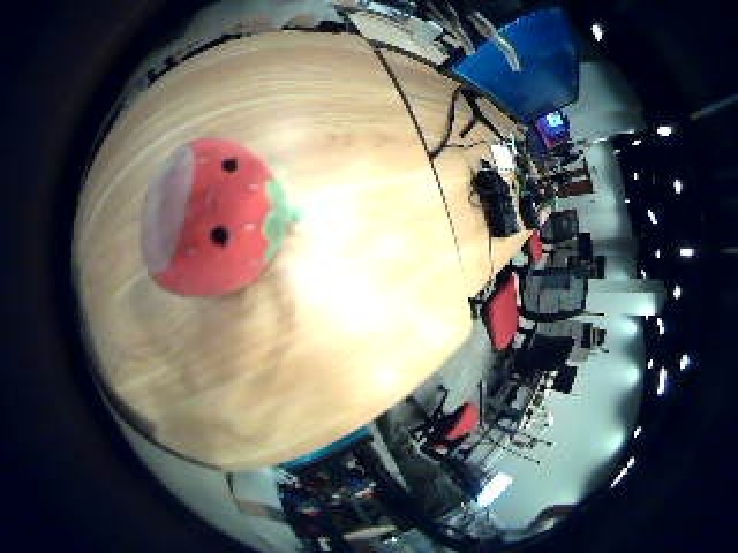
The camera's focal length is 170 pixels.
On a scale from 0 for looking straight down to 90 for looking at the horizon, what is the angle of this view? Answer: Roughly 26 degrees
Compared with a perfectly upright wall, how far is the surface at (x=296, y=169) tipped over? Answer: Roughly 90 degrees
